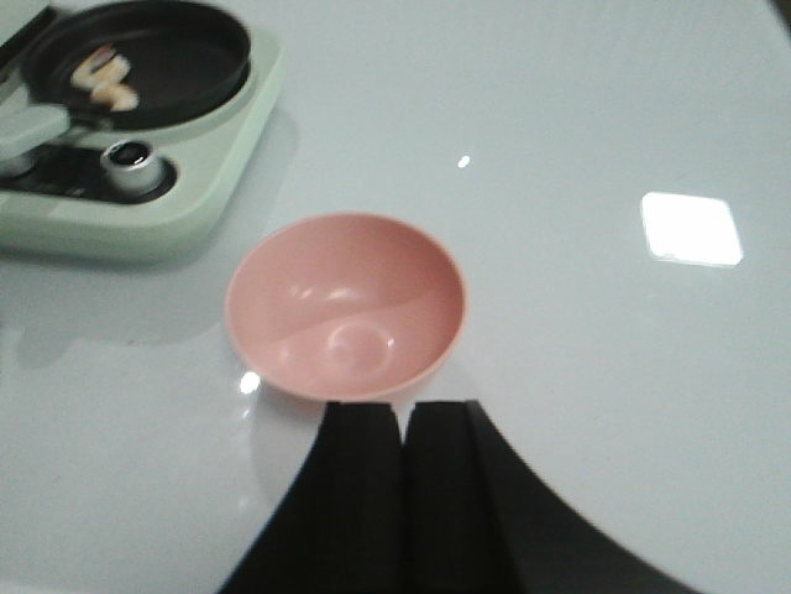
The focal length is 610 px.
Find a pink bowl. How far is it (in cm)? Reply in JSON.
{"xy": [347, 303], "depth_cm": 39.4}
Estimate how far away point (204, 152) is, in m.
0.42
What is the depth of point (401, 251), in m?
0.40
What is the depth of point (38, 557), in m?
0.30
